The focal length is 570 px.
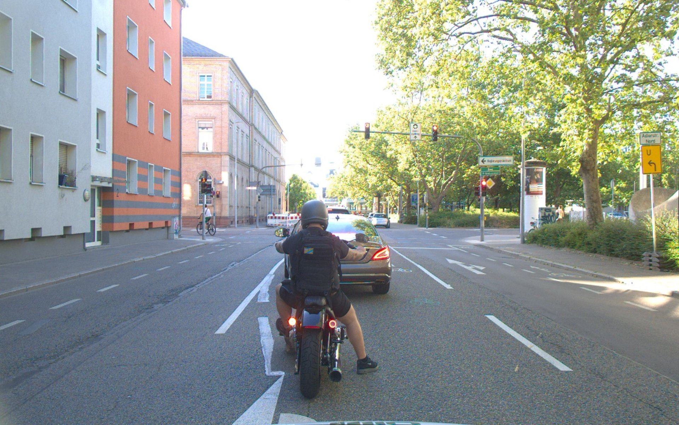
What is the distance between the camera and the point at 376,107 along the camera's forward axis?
244 feet

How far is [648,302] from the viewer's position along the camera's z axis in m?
10.2

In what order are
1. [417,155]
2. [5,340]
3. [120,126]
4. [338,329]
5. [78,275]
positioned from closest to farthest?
[338,329] < [5,340] < [78,275] < [120,126] < [417,155]

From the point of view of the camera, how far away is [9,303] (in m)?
9.85

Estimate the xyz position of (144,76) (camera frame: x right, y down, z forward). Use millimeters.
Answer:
(-8860, -5570, 25247)

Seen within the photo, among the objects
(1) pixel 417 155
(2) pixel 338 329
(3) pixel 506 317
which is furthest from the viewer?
(1) pixel 417 155

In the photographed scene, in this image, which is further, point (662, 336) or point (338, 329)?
point (662, 336)

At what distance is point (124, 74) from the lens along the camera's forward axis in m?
22.8

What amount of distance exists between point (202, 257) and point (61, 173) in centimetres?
503

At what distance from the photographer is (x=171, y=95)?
97.0 ft

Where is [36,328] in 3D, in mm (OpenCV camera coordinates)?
(-4180, 1535, 7735)

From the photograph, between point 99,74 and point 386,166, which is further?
point 386,166

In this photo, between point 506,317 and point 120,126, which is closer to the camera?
point 506,317

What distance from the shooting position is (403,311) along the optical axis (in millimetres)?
8838

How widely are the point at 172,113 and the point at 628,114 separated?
21.3 metres

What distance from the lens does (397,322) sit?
7821mm

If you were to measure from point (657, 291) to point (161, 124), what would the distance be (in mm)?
22859

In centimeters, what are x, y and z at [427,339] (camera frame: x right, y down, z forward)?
(101, 152, 700)

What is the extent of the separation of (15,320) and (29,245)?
8.84 meters

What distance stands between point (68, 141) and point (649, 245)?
17576 mm

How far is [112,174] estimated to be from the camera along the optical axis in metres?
21.8

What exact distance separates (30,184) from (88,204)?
3848mm

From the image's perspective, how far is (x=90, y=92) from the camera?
64.5ft
